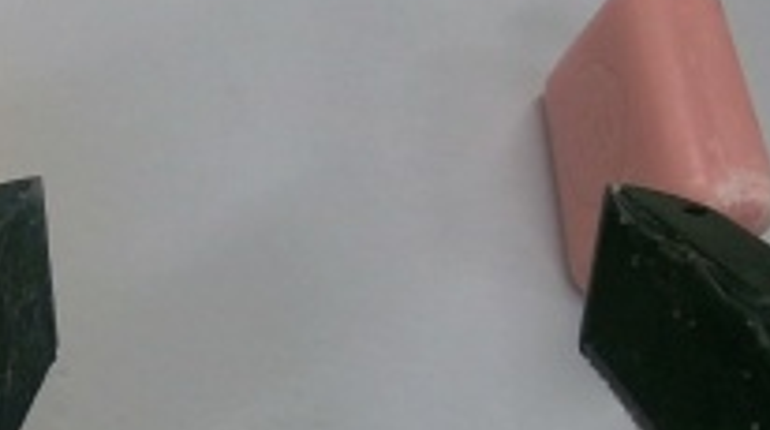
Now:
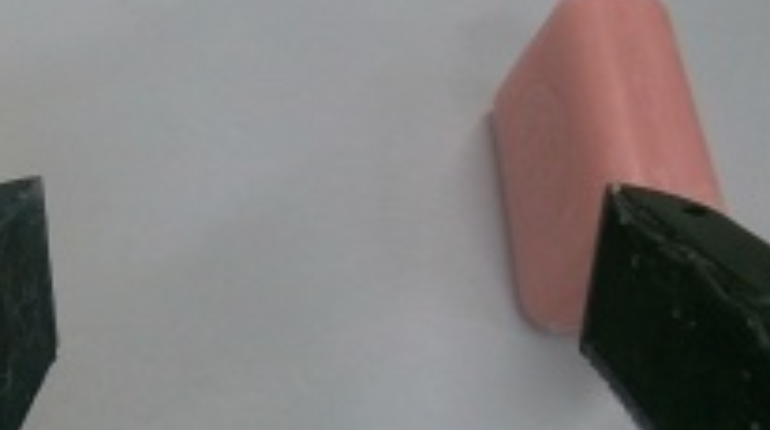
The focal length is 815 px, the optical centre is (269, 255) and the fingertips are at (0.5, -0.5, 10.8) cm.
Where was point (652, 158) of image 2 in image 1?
[706, 130]
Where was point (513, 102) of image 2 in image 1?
[567, 83]
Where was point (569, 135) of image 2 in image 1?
[625, 111]
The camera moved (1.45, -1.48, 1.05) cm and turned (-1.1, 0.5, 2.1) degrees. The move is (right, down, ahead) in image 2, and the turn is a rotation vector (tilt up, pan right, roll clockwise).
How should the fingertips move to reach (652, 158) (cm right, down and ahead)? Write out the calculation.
In image 1: (706, 130)
Lens distortion: small
With the camera's turn undone = (706, 130) rotated by (1.1, -0.5, -2.1) degrees = (693, 99)
Shift in y = 99 - 158 = -59 px
Pixels from centre = 99 - 255 = -156 px
Depth = (focal length * move down - pixels from centre * move ahead) / shift = (815 * (-1.48) - (-156) * 1.05) / (-59) = (-1206.2 - (-163.8)) / (-59) = -1042.4 / (-59) = 17.7 cm
Right of the camera = (x - centre x) * depth / focal length = (652 - 269) * 17.7 / 815 = 8.3 cm
Down from the camera = (y - centre y) * depth / focal length = (158 - 255) * 17.7 / 815 = -2.1 cm
From the fingertips = (right, down, depth) - fingertips = (8.3, -2.1, 17.7) - (0.5, -0.5, 10.8) = (7.8, -1.6, 6.9) cm
Is that point where the fingertips would close? no
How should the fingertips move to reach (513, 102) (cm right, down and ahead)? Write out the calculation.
In image 1: (567, 83)
Lens distortion: small
With the camera's turn undone = (567, 83) rotated by (1.1, -0.5, -2.1) degrees = (553, 56)
Shift in y = 56 - 102 = -46 px
Pixels from centre = 56 - 255 = -199 px
Depth = (focal length * move down - pixels from centre * move ahead) / shift = (815 * (-1.48) - (-199) * 1.05) / (-46) = (-1206.2 - (-208.95)) / (-46) = -997.25 / (-46) = 21.7 cm
Right of the camera = (x - centre x) * depth / focal length = (513 - 269) * 21.7 / 815 = 6.5 cm
Down from the camera = (y - centre y) * depth / focal length = (102 - 255) * 21.7 / 815 = -4.1 cm
From the fingertips = (right, down, depth) - fingertips = (6.5, -4.1, 21.7) - (0.5, -0.5, 10.8) = (6.0, -3.6, 10.9) cm
Is that point where the fingertips would close? no
